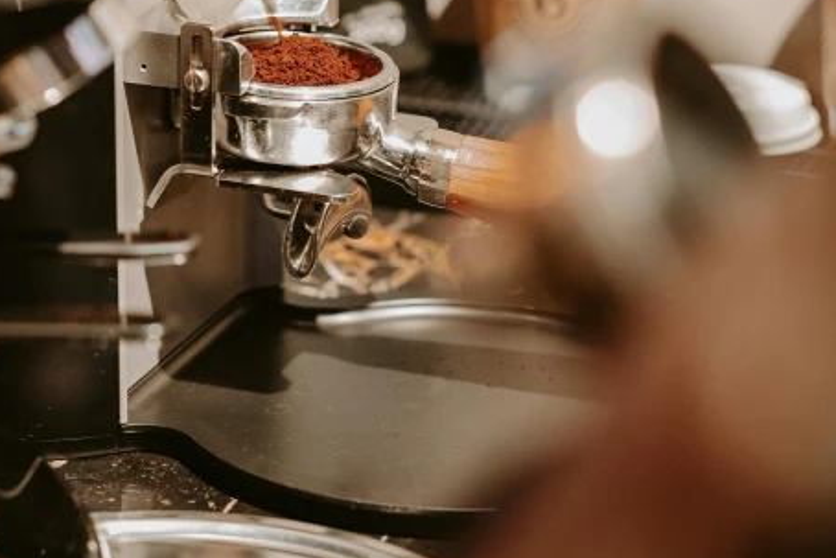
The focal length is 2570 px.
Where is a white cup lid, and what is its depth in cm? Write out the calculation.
Location: (774, 109)
Opposite edges: (724, 63), (812, 146)
Size in pixels = sqrt((812 - 724)^2 + (146 - 63)^2) = 121 px
Real size ≈ 5.0 cm
Distance from the camera = focal length * real size / size in pixels = 2570 * 5.0 / 121 = 106.2 cm
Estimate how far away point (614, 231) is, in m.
0.938
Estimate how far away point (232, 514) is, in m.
0.811
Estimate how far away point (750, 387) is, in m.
0.670
